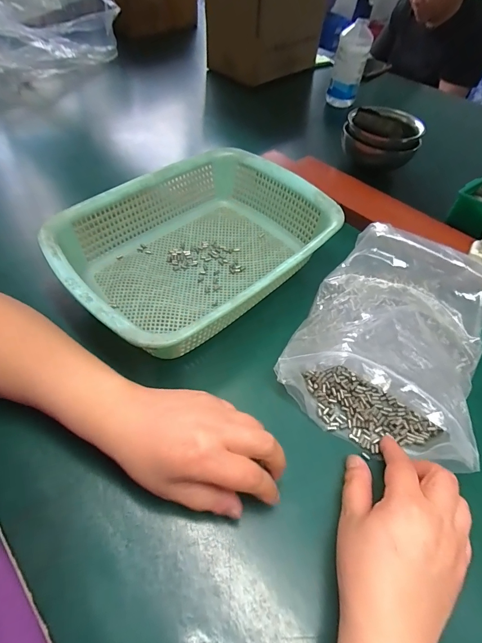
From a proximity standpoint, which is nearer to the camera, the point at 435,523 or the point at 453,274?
the point at 435,523

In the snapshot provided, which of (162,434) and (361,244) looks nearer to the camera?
(162,434)

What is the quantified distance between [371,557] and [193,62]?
1.261 meters

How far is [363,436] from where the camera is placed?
1.084 feet

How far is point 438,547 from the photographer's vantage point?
9.34 inches

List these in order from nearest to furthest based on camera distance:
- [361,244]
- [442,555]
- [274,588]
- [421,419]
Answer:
[442,555] < [274,588] < [421,419] < [361,244]

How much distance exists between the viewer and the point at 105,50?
93.8cm

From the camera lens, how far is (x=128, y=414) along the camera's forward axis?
0.261 meters

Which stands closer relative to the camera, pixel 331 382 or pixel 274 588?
pixel 274 588

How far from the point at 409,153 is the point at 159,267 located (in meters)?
0.455

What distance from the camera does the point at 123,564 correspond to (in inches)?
10.29

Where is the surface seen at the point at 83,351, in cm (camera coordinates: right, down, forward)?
(-13.6, 2.5, 30.3)

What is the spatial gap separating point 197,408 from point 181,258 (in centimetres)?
24.5

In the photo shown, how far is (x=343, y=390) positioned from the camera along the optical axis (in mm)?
352

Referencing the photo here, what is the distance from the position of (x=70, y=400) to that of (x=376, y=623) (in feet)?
0.792

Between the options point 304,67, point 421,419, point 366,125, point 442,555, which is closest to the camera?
point 442,555

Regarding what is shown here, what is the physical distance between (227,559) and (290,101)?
969 mm

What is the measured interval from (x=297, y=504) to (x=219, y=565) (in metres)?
0.072

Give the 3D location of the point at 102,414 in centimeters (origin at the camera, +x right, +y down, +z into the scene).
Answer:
(-10.2, 6.7, 26.3)

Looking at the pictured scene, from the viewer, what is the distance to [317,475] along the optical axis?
30.7 centimetres

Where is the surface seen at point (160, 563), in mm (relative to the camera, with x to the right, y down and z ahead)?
(-58, 172, 264)

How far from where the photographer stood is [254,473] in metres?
0.247

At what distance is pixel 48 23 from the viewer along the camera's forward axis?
796 mm
